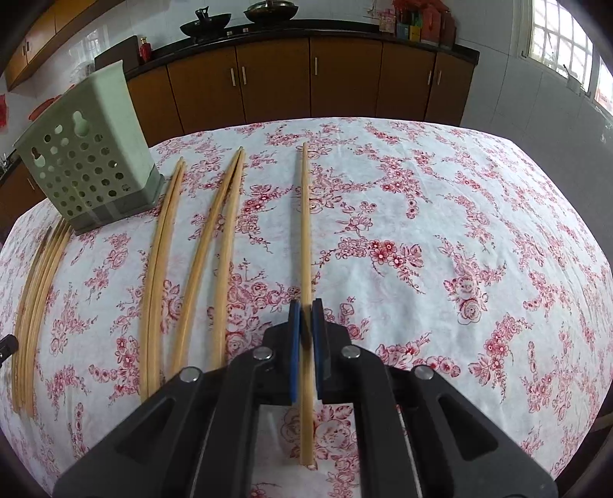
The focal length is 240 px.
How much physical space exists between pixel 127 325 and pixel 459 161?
1.248 feet

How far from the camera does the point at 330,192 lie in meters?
0.194

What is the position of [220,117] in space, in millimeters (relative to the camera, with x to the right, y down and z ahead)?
(-483, -751, 1116)

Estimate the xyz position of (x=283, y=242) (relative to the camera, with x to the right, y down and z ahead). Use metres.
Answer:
(-0.015, -0.005, 0.162)

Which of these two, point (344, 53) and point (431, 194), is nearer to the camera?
point (431, 194)

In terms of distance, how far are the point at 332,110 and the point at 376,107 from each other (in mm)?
286

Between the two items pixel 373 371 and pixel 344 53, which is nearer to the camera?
pixel 373 371

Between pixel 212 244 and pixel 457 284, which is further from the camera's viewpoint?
pixel 212 244

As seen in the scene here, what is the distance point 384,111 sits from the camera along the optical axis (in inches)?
48.87

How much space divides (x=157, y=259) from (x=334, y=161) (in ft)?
0.605

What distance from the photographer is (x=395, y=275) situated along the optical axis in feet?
0.471

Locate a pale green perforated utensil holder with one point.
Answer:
(88,160)

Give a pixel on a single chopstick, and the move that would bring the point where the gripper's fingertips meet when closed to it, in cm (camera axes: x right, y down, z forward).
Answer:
(305, 229), offset (-0.1, -5.1, 3.5)

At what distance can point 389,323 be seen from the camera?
124 mm

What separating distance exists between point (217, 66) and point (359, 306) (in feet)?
4.322

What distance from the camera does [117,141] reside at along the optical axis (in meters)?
0.128

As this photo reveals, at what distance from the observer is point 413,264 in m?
0.148

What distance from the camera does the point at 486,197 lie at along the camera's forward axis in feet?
0.649

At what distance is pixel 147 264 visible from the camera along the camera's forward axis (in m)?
0.151
